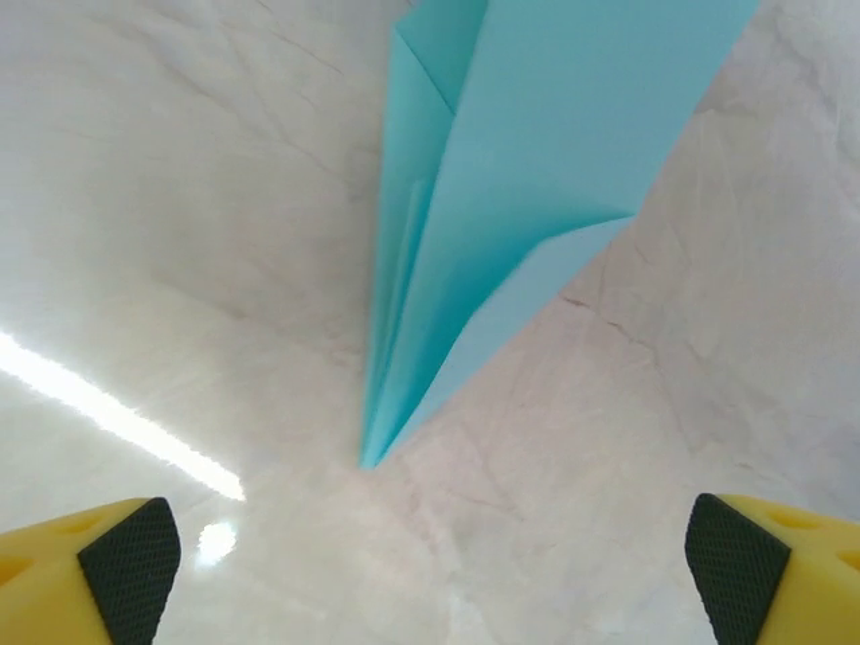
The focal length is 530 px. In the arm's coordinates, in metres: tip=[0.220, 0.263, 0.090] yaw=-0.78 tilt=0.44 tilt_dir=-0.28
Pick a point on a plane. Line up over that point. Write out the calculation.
Plane: at (538, 161)
Where the gripper would land: (331, 377)
Gap right in the picture ≈ 0.062 m
Gap up in the picture ≈ 0.064 m
Picture right, in the arm's axes = (cos(yaw), sin(yaw)) = (cos(-0.78), sin(-0.78)) = (0.711, -0.703)
Picture up, in the arm's axes = (-sin(yaw), cos(yaw)) = (0.703, 0.711)
Move = gap right × picture right + gap up × picture up = 0.062 × (0.711, -0.703) + 0.064 × (0.703, 0.711) = (0.089, 0.002) m
New position = tip + move = (0.220, 0.263) + (0.089, 0.002) = (0.309, 0.265) m
Distance to move = √(0.089² + 0.002²) = 0.089 m
Already lined up (within 0.02 m)? 0.089 ≥ 0.02, so no
